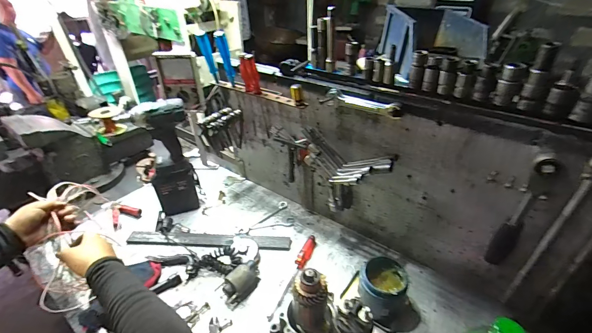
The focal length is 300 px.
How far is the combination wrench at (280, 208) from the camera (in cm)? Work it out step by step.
Opposite edges: (239, 234), (287, 202)
Actual span across the line of sight ≈ 16.6 cm
Span in pixels = √((287 − 239)² + (234 − 202)²) = 58 px
Distance from the camera = focal length × actual span / span in pixels = 300 × 16.6 / 58 = 85.9 cm
